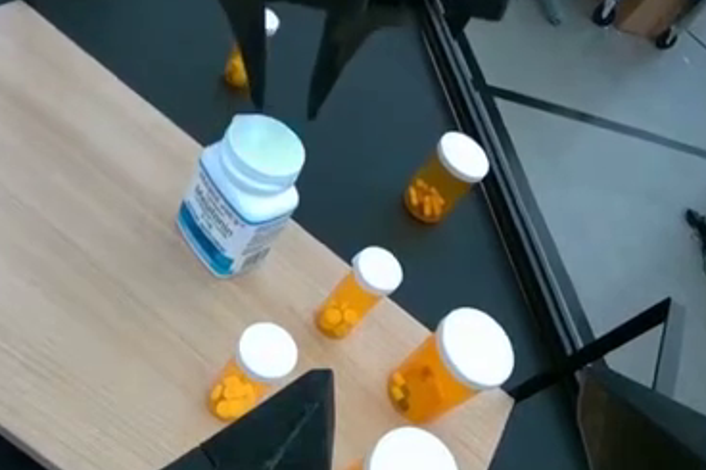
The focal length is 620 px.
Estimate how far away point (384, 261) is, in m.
0.33
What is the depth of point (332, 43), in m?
0.29
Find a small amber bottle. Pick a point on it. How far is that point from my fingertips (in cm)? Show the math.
Where the fingertips would meet: pixel (458, 391), depth ≈ 10.9 cm
Small amber bottle: pixel (455, 167), depth ≈ 47.9 cm
Ahead = object depth - fingertip depth = 47.9 - 10.9 = 37.0 cm
Right of the fingertips ≈ 3.4 cm
Down from the fingertips ≈ -10.9 cm
Straight-line distance = √(ahead² + right² + down²) = √(37.0² + 3.4² + (-10.9)²) = 38.7 cm
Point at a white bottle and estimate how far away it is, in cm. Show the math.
Pixel: (242, 196)
Edge pixels: (197, 173), (288, 218)
Apparent span = √((288 - 197)² + (218 - 173)²) = 102 px
Physical span ≈ 4.9 cm
Depth = focal length · physical span / apparent span = 620 · 4.9 / 102 = 29.8 cm
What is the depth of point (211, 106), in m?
0.48
